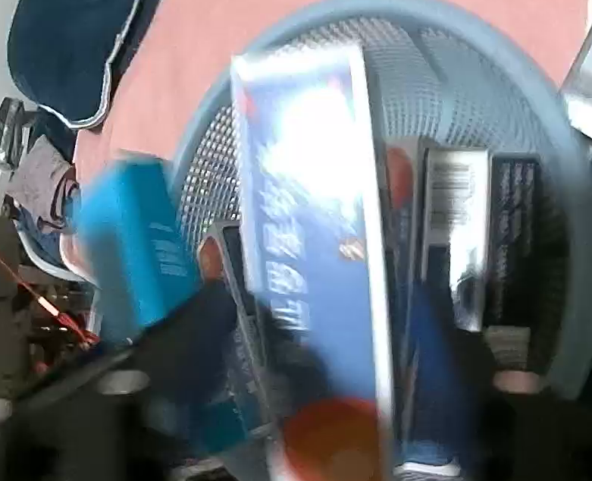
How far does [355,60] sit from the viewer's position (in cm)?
9.9

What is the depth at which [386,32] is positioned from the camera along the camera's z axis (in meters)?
0.20

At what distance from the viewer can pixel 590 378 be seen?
0.591 feet

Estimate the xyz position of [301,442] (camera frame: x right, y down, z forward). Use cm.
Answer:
(0.1, 5.4, 11.7)

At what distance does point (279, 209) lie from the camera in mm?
112

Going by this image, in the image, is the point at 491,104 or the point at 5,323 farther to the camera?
the point at 5,323

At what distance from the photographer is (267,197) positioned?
11.3cm

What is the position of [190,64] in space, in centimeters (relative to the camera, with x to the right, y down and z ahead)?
(-10.5, -17.0, 42.8)

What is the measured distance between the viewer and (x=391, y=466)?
0.11 meters

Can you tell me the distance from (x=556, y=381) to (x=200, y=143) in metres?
0.23

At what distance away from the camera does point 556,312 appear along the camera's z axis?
13.9cm

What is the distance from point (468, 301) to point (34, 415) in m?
0.14

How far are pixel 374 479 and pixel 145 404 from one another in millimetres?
67

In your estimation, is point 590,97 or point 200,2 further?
point 200,2

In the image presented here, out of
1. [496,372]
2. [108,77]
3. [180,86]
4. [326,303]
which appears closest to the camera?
[496,372]

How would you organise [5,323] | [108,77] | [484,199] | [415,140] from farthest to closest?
[5,323] > [108,77] > [415,140] > [484,199]

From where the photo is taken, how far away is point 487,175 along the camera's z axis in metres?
0.16

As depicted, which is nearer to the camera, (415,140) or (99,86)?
(415,140)

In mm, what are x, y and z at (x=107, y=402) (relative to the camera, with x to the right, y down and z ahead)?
(-32, 29, 73)

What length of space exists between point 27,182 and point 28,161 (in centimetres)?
3.7

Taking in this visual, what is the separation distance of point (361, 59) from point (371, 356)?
6.8 cm

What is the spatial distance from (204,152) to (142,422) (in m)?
0.23

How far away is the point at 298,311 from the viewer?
114mm
